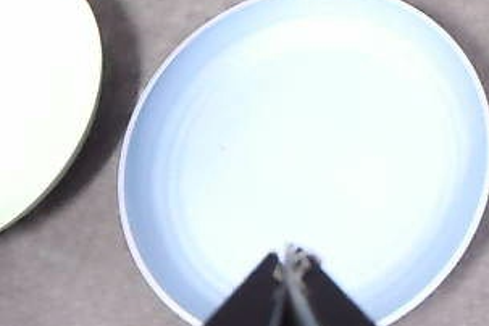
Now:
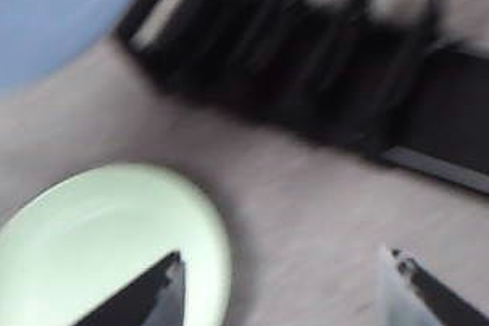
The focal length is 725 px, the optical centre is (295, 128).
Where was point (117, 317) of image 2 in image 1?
on the gripper
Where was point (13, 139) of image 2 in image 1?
out of view
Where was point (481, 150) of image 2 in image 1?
out of view
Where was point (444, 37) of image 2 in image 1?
out of view
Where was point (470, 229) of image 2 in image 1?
out of view
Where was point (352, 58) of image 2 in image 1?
out of view
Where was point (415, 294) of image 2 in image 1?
on the gripper
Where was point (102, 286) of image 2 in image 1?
out of view
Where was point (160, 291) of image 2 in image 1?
on the gripper
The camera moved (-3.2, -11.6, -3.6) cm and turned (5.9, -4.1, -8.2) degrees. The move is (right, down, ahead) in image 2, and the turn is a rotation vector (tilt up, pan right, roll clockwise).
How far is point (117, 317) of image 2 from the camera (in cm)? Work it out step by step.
Match in image 1: it moves with the camera, so can't triangulate
Depth by eye ≈ 10.0 cm
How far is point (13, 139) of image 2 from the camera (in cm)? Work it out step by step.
Match in image 1: out of view, so can't triangulate
Depth by eye ≈ 63.2 cm
